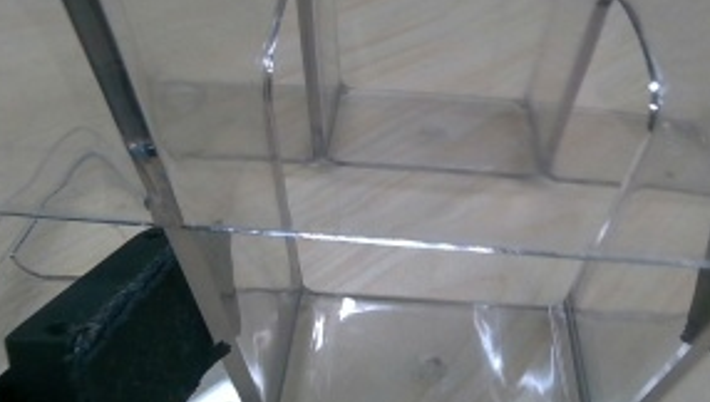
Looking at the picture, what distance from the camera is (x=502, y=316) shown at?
0.16 meters

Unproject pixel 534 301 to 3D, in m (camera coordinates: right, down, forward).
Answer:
(0.055, 0.031, 0.160)

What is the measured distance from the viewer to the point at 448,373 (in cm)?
14.2

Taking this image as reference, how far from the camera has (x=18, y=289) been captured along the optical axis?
0.559 ft

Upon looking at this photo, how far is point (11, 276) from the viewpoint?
173mm

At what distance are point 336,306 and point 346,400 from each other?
0.106 feet

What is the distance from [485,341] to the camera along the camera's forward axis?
151 millimetres

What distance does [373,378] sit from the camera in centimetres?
14.2

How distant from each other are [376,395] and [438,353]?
2.2 cm

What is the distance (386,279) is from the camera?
168mm

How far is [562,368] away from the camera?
14.1 cm

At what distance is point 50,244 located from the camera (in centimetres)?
18.2

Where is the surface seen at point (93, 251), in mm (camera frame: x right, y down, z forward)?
(-82, 16, 179)

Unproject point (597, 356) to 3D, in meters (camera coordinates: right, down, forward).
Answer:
(0.067, 0.043, 0.141)
